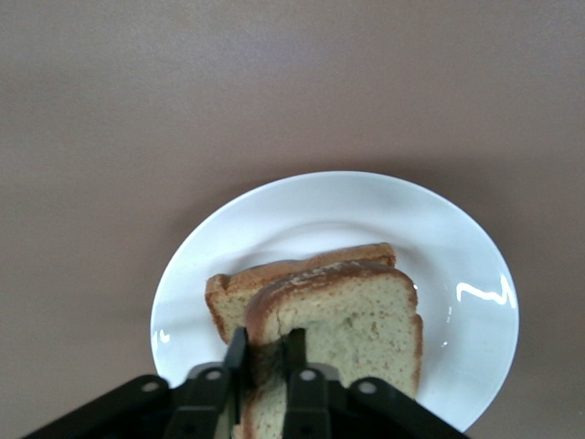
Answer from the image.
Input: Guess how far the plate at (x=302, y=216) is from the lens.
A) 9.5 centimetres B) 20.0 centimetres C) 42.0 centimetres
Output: B
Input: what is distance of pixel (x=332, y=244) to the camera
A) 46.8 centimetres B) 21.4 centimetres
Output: B
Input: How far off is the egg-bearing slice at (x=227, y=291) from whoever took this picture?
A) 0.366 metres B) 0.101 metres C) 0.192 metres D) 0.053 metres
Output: C
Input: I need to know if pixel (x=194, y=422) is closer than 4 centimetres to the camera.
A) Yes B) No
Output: B
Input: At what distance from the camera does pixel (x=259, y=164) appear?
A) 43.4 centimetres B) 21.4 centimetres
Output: B
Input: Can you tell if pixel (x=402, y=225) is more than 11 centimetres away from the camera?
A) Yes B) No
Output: A
